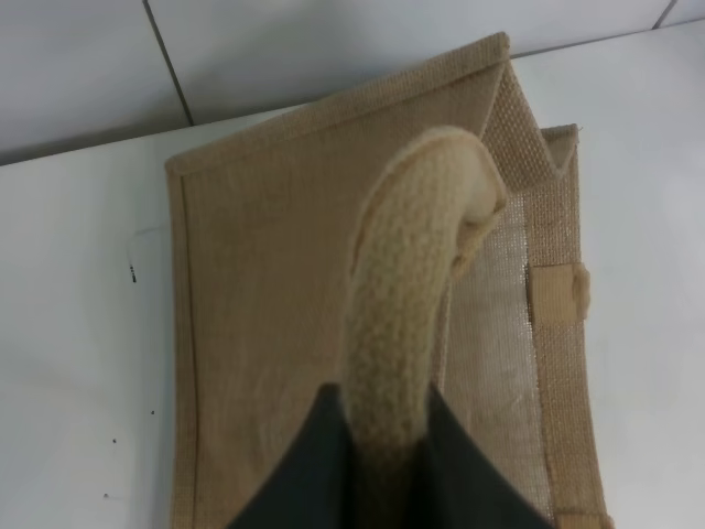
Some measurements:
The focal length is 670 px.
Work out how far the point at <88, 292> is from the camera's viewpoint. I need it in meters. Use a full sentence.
In camera coordinates, the point at <88, 292> has a depth of 0.492 m.
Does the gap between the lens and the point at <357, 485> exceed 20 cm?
no
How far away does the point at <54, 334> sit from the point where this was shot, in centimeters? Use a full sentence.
From where the picture was taken, the point at <54, 334> is about 48.3 cm away.
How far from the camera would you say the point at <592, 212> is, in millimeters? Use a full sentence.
The camera sees the point at <592, 212> at a depth of 489 mm.
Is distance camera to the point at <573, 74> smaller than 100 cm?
yes
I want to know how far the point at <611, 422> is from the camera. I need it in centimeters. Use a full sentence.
The depth of the point at <611, 422> is 45.4 cm.
